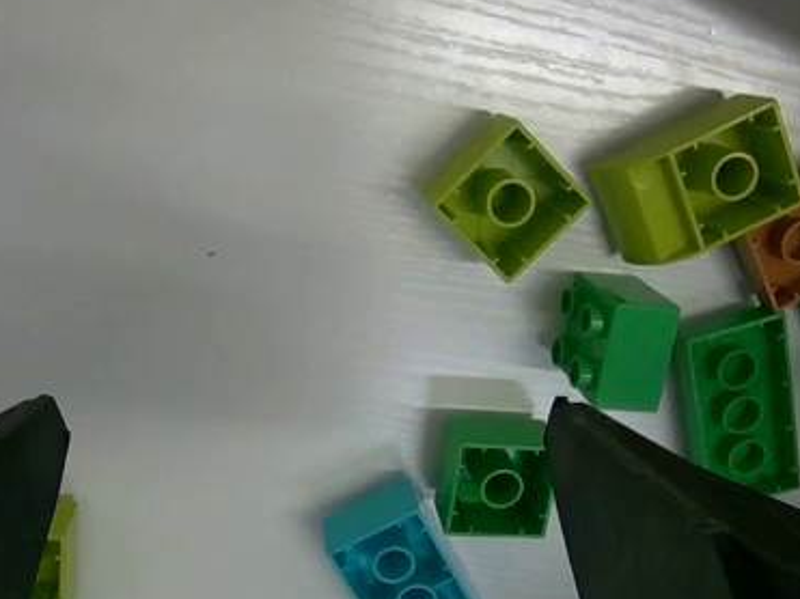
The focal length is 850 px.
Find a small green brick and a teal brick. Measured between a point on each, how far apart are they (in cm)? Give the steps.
Small green brick: pixel (490, 472), depth ≈ 24.8 cm
Teal brick: pixel (412, 580), depth ≈ 26.1 cm
Offset across the image ≈ 4.2 cm
Depth offset = 26.1 - 24.8 = 1.3 cm
Distance = sqrt(offset across the image^2 + depth offset^2) = sqrt(4.2^2 + 1.3^2) = 4.4 cm
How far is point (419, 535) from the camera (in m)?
0.26
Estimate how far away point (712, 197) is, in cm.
23.5
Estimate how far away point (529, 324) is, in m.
0.26
